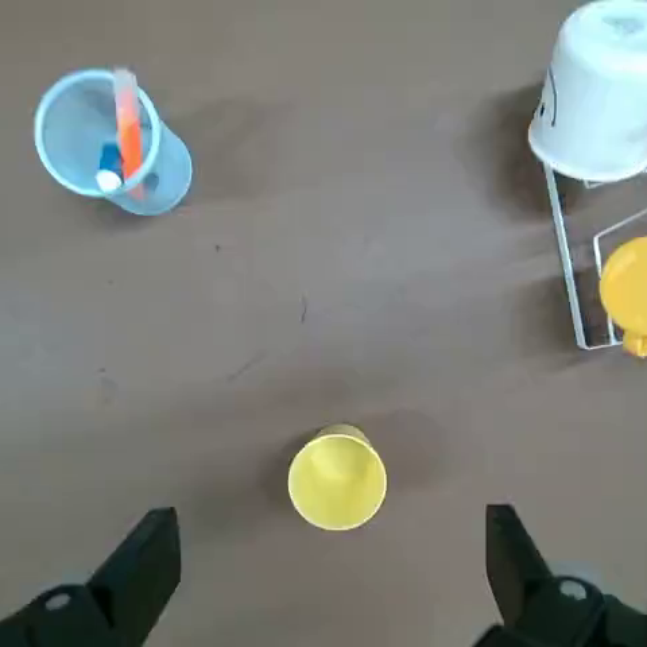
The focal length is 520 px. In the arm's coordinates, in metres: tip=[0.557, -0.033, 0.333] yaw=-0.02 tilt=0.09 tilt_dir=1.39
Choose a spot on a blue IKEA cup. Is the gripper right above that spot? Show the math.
Blue IKEA cup: pixel (74, 117)
Going straight down, the gripper lands at: (352, 375)
Error right in the image ~ -0.211 m
Error up in the image ~ 0.211 m
Image right, in the arm's axes = (cos(yaw), sin(yaw)) = (cos(-0.02), sin(-0.02)) = (1.000, -0.020)
Image up, in the arm's axes = (-sin(yaw), cos(yaw)) = (0.020, 1.000)
Move = error right * image right + error up * image up = -0.211 * (1.000, -0.020) + 0.211 * (0.020, 1.000) = (-0.207, 0.215) m
Goal = tip + move = (0.557, -0.033) + (-0.207, 0.215) = (0.350, 0.182) m
Distance to move = sqrt((-0.207)**2 + 0.215**2) = 0.298 m
Lined up (within 0.02 m)? 0.298 >= 0.02, so no
